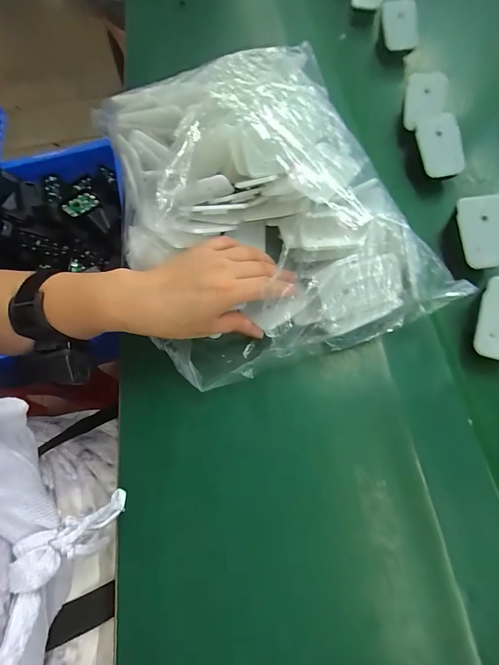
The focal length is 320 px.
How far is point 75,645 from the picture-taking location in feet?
0.770

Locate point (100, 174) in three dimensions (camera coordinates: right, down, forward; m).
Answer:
(-0.271, -0.288, 0.584)

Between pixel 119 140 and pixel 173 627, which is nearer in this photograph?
pixel 173 627

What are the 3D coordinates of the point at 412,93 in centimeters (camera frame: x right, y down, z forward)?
(17.8, -26.0, 34.9)

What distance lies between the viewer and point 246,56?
1.008 feet

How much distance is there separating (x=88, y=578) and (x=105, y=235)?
0.481 m

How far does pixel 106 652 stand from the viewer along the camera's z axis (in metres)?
0.245

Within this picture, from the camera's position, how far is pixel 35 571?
0.184m

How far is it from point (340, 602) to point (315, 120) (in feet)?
1.313

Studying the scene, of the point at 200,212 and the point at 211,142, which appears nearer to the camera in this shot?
the point at 211,142

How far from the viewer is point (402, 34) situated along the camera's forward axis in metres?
0.398

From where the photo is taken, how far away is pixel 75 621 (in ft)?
0.780

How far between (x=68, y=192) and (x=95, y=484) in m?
0.514

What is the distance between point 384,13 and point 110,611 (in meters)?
0.685

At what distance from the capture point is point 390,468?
274mm

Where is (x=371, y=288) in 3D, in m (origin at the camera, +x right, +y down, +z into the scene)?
(0.102, -0.037, 0.267)

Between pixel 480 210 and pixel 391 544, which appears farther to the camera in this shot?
pixel 480 210

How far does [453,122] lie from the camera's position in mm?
325

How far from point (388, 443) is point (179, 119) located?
356mm

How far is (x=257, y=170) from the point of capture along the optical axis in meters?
0.296

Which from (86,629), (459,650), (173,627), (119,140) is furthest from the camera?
(119,140)

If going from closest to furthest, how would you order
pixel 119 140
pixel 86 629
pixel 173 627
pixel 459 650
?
pixel 459 650 < pixel 86 629 < pixel 173 627 < pixel 119 140

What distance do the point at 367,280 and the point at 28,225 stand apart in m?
0.554
